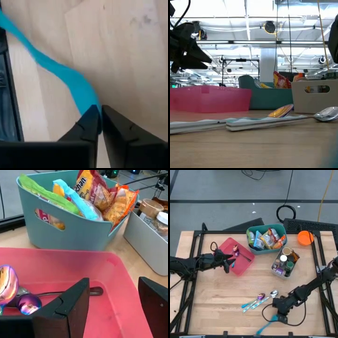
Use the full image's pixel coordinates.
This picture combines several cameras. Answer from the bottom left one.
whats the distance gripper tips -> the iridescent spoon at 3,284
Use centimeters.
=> Right now, the iridescent spoon at 3,284 is 16.2 cm from the gripper tips.
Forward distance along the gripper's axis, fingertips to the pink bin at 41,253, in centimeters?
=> Depth-wise, along the approach, the pink bin at 41,253 lies in front of the fingers by 11.3 cm.
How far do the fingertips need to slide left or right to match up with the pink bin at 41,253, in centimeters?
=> The arm's lateral step to align the jaws with the pink bin at 41,253 is 9.4 cm left.
